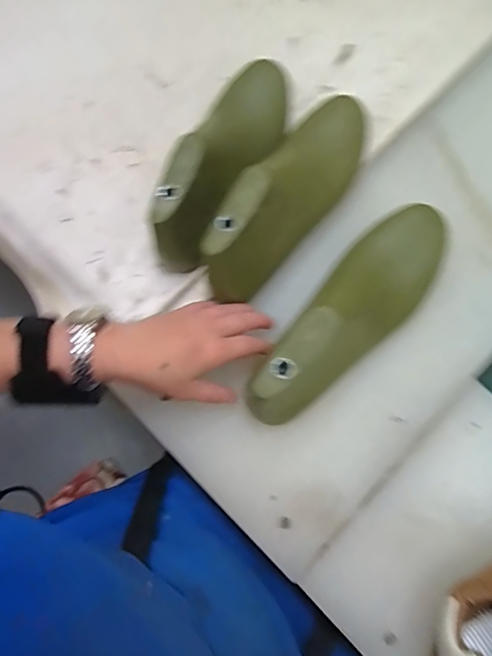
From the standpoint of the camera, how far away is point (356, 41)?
1.821ft

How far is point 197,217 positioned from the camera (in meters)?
0.417

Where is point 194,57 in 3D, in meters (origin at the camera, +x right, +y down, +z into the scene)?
(-0.064, -0.335, 0.563)

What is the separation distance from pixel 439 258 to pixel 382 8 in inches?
14.56

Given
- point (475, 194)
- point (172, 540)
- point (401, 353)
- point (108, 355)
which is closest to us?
point (108, 355)

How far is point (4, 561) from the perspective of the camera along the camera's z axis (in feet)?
0.585

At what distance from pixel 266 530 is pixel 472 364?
0.245 metres

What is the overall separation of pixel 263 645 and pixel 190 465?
15.2cm

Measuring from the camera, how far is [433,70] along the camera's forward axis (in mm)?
531

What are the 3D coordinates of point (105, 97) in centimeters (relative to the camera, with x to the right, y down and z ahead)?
(-17.1, -28.0, 55.2)

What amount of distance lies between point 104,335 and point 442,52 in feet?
1.693

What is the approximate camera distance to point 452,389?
422mm

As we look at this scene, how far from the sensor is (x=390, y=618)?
36.9 centimetres

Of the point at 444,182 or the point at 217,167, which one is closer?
the point at 217,167

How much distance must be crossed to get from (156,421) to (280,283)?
0.593 feet

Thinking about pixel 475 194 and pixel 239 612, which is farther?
pixel 475 194

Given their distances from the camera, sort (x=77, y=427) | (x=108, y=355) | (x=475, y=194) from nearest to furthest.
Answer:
1. (x=108, y=355)
2. (x=475, y=194)
3. (x=77, y=427)

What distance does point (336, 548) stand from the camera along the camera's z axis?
0.386 meters

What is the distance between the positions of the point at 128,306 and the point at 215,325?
108mm

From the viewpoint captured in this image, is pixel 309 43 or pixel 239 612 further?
pixel 309 43

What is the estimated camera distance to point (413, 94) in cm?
52.1

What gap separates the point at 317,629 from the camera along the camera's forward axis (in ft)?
1.396

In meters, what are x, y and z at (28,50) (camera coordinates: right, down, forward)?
(-0.285, -0.365, 0.597)
